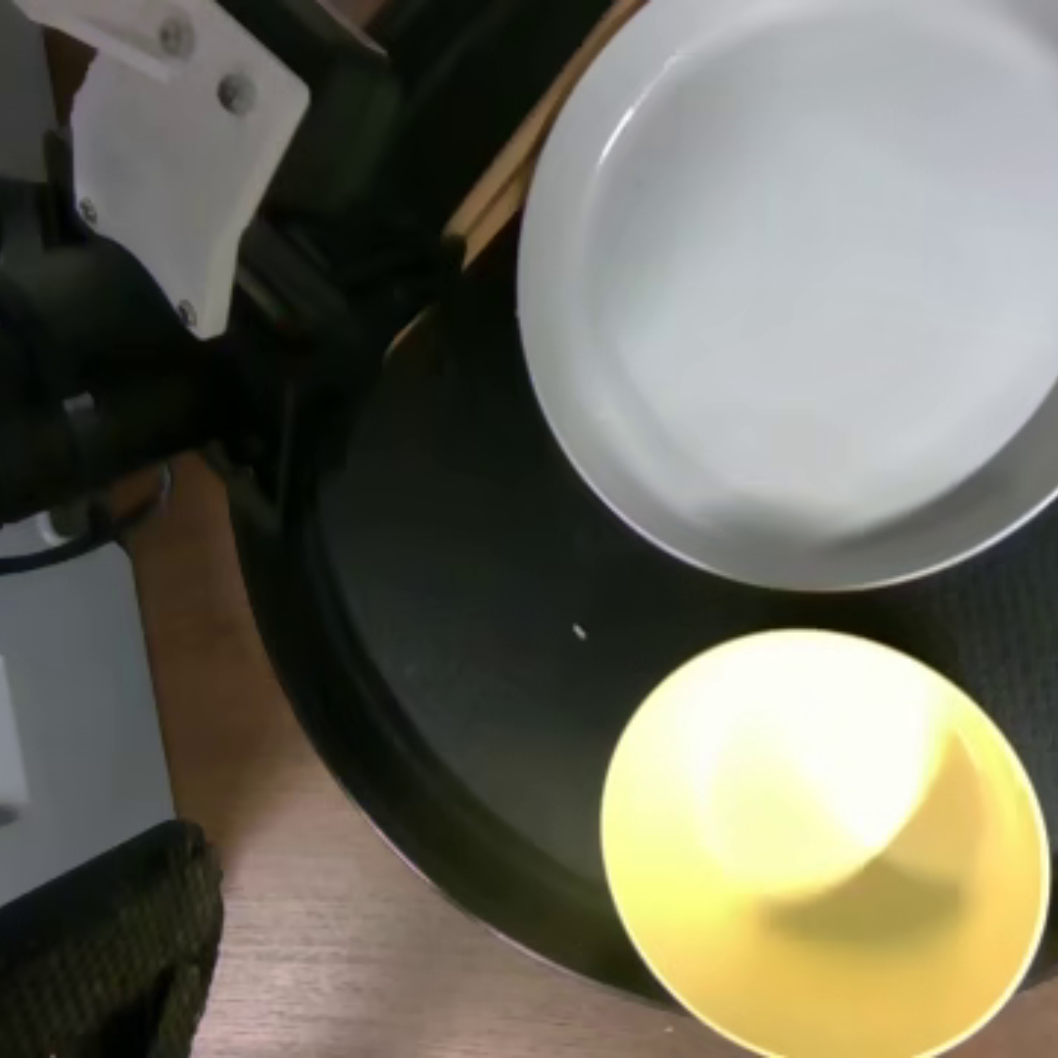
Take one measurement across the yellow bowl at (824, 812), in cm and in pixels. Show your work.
True span ≈ 12.0 cm
Edges: (603, 844), (1047, 844)
Span in pixels = 1047 - 603 = 444 px
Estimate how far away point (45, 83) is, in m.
0.390
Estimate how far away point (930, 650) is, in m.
0.288
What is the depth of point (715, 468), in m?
0.303
